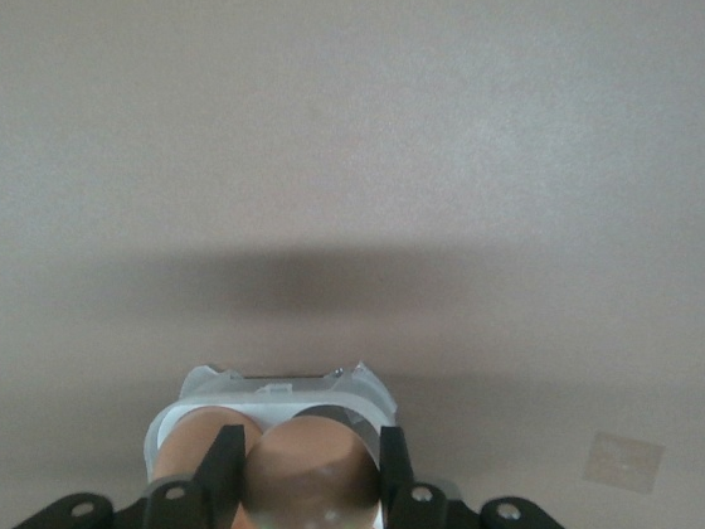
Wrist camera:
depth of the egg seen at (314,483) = 130 mm.
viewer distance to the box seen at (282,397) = 188 mm.
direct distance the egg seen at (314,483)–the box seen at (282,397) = 61 mm.
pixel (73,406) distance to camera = 232 mm.
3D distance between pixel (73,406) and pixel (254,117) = 163 mm.
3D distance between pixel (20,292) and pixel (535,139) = 243 mm.
